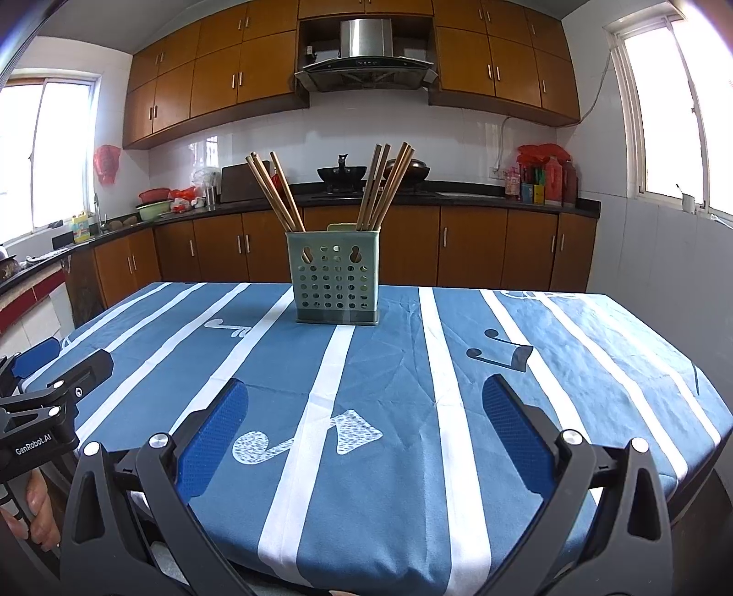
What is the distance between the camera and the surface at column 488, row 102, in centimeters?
145.5 centimeters.
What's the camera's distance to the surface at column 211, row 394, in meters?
0.272 meters.
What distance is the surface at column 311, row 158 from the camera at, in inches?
74.1 inches.
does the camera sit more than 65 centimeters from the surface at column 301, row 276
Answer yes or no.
No.
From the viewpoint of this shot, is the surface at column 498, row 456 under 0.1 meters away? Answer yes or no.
No.
